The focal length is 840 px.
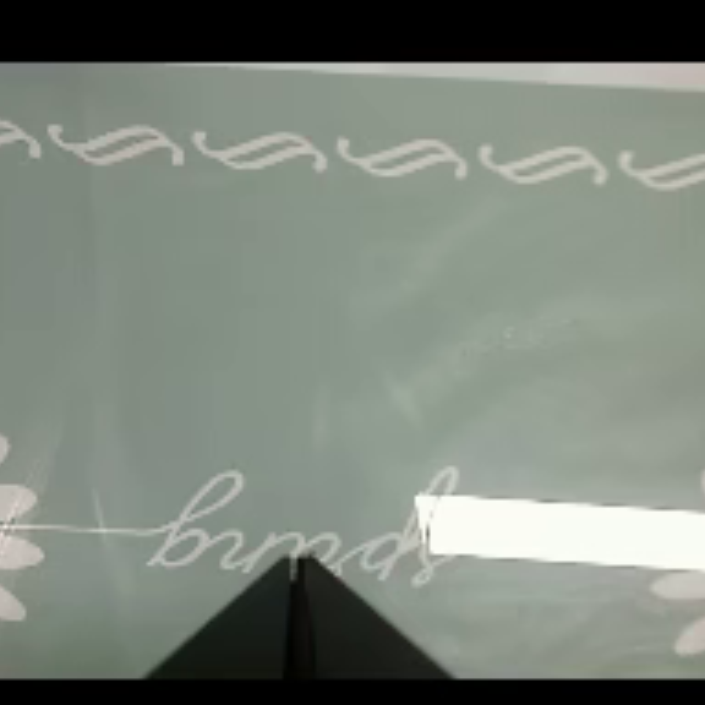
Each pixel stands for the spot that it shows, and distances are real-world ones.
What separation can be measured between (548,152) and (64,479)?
0.591 ft

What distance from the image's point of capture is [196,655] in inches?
5.26

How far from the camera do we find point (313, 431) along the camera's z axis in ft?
0.890

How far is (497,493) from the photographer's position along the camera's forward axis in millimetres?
286

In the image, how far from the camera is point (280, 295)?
0.252 metres

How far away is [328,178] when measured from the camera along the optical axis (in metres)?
0.239

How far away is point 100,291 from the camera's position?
0.807 ft

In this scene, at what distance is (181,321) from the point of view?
0.827ft

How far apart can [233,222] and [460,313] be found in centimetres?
7.3

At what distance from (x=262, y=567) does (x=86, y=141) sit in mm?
152

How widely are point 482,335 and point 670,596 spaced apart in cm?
13.0

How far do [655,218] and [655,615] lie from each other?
0.151 m

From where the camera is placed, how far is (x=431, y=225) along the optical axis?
24.7cm

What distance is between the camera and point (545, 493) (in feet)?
0.942

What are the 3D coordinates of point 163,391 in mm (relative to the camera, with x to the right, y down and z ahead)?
(-59, 12, 261)

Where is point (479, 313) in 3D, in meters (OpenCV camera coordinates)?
(0.038, -0.011, 0.259)

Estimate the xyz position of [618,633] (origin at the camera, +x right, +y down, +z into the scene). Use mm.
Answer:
(99, 105, 316)

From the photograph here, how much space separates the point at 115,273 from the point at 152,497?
7.9 centimetres
